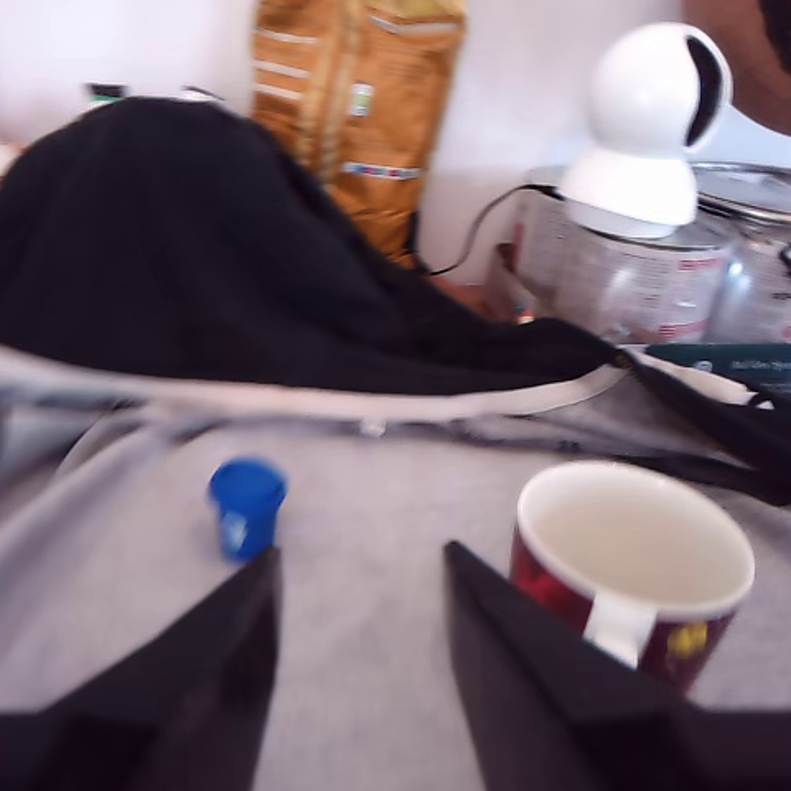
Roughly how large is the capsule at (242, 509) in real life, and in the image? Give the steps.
Physical span ~ 5.0 cm
Opposite edges: (230, 559), (254, 460)
Span in pixels = sqrt((254 - 230)**2 + (559 - 460)**2) = 102 px
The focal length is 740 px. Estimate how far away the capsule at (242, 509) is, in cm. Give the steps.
Distance from the camera = focal length * physical span / span in pixels = 740 * 5.0 / 102 = 36.3 cm
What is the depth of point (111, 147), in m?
0.448
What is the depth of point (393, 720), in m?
0.281
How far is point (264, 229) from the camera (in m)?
0.462
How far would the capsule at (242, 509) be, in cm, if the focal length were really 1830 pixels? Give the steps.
Distance from the camera = focal length * physical span / span in pixels = 1830 * 5.0 / 102 = 89.7 cm
